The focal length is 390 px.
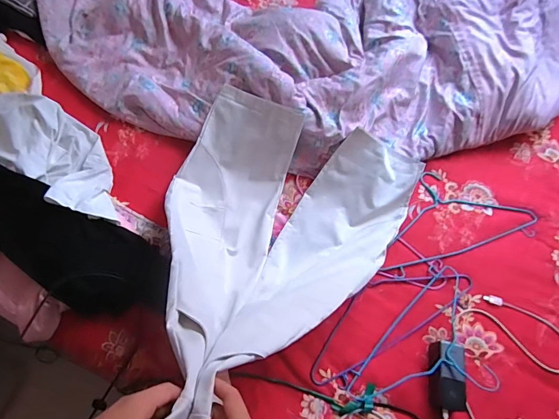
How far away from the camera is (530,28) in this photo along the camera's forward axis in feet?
3.660

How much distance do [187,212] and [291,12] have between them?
60.2 cm

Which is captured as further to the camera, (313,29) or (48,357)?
(48,357)

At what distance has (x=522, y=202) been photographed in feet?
3.410

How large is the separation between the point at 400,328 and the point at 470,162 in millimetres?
490

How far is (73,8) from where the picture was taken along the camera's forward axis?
1.024m

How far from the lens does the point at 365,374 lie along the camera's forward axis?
32.87 inches

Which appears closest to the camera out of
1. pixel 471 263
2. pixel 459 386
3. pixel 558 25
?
pixel 459 386

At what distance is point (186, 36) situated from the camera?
1038 mm

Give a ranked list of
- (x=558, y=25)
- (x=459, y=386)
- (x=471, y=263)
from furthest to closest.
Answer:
(x=558, y=25)
(x=471, y=263)
(x=459, y=386)

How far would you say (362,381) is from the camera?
32.65 inches

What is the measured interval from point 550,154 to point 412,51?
46.2 cm

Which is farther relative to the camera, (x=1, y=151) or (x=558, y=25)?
(x=558, y=25)

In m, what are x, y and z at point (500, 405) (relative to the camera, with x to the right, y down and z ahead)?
(0.440, 0.394, 0.836)

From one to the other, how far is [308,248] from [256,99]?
381mm

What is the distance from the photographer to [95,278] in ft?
2.740

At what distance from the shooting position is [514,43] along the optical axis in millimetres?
1093

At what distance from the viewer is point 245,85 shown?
954mm

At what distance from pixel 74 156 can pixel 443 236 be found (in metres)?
0.896

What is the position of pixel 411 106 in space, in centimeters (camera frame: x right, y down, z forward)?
(34.4, -27.4, 106.8)

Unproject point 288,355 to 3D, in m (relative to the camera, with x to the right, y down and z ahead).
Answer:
(0.016, 0.304, 0.823)

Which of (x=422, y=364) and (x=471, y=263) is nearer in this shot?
(x=422, y=364)

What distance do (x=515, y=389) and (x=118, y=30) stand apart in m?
1.274
